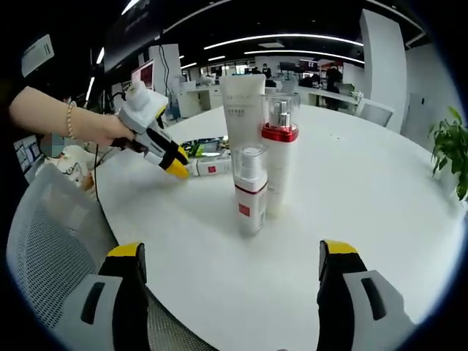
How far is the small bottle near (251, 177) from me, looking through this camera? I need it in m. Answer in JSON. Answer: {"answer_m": 0.145}
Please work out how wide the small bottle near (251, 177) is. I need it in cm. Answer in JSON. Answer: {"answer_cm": 3.2}
